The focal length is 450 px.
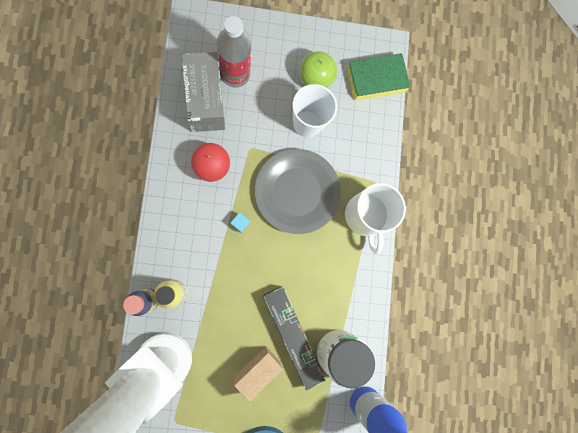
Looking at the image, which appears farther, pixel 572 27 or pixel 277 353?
pixel 572 27

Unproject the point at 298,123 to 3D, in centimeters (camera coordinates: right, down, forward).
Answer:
(1.7, -17.2, 82.5)

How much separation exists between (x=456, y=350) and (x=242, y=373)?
1124 mm

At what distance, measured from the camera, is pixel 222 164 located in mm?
813

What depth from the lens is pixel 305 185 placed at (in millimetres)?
881

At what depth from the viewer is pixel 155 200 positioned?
85.2cm

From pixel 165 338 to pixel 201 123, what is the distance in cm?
39.7

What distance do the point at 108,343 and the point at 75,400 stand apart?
20.7 cm

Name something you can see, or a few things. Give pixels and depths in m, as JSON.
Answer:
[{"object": "cup", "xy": [313, 110], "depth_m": 0.892}, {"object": "bottle", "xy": [234, 53], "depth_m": 0.762}, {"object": "jar", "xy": [346, 359], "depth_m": 0.743}]

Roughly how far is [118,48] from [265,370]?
1383mm

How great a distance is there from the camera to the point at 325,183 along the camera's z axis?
34.69 inches

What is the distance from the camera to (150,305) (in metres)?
0.753

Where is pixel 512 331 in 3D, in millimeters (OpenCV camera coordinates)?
(841, 433, 1673)

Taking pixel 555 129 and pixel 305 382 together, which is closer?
pixel 305 382

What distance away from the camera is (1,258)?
1517 millimetres

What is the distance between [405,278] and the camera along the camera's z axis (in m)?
1.655

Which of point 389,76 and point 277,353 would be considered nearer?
point 277,353

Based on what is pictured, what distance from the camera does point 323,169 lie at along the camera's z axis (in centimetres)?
88.1
